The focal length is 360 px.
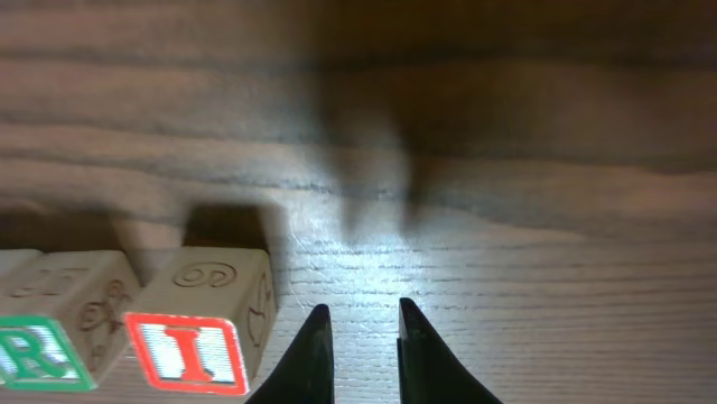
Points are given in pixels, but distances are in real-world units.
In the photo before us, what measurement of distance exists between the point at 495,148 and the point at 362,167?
0.04 m

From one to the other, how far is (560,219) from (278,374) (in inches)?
3.37

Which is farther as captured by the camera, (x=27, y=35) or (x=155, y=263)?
(x=155, y=263)

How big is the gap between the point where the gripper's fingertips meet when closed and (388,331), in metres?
0.04

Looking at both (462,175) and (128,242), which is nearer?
(462,175)

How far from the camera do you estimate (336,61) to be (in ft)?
0.29

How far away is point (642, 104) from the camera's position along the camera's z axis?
87 millimetres

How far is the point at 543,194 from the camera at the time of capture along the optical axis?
10.0 cm

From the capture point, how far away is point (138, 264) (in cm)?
12.3

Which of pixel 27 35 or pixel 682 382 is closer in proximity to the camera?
pixel 27 35

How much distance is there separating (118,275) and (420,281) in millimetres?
98

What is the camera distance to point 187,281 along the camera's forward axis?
4.06 inches

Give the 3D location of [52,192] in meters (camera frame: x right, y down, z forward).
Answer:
(-0.095, -0.002, 0.113)

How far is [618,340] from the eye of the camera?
0.12 meters

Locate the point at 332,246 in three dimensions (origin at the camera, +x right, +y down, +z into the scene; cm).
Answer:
(-0.7, 1.4, 11.3)

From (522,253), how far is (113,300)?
12.7cm

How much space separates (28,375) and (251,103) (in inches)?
4.07

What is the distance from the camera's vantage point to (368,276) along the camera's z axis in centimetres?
11.7

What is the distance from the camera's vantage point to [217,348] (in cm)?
9.5

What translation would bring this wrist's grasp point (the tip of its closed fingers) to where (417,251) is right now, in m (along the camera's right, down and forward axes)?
(0.019, -0.019, 0.017)

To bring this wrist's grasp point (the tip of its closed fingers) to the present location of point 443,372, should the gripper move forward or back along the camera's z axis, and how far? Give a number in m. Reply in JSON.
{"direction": "back", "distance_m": 0.034}

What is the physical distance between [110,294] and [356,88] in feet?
0.32

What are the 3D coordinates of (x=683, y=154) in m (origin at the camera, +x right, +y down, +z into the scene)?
(0.084, -0.012, 0.092)

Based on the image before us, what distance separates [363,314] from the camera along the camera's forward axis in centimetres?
12.5

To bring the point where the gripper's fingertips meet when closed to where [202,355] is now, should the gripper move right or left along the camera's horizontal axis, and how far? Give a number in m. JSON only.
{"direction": "left", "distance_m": 0.041}
